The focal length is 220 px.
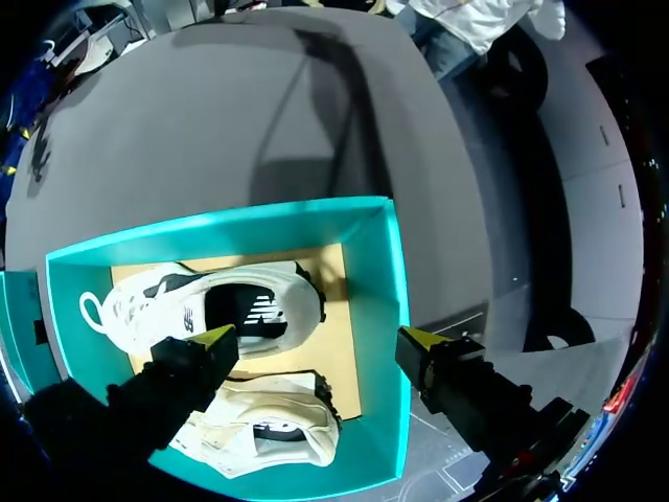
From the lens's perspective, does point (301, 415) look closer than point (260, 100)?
Yes

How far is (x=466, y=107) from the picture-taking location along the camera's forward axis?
1.356m

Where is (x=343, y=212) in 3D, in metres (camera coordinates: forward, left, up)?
(0.149, -0.012, 0.025)

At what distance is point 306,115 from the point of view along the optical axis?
0.289 meters

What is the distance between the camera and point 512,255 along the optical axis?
1.322 m

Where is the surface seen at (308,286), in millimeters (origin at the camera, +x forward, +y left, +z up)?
(181, 14, -30)

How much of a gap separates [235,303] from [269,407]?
114 mm

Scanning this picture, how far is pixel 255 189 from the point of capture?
0.271m

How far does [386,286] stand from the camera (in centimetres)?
16.1

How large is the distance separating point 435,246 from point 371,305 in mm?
177

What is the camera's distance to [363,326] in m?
0.225

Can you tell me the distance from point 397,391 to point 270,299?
5.89 inches

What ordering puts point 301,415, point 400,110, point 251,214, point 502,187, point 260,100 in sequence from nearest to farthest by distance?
point 251,214 < point 301,415 < point 260,100 < point 400,110 < point 502,187

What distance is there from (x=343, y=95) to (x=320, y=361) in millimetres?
403

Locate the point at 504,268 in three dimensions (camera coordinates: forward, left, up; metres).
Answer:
(1.295, -1.382, -0.148)

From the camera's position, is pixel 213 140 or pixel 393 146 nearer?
pixel 213 140

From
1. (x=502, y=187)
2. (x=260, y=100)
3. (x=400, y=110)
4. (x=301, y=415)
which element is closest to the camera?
(x=301, y=415)

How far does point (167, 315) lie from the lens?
146 millimetres

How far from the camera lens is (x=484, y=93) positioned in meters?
1.451

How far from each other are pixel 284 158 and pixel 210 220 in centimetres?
18.7

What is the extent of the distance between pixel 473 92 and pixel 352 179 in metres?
2.334

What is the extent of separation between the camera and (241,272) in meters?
0.171
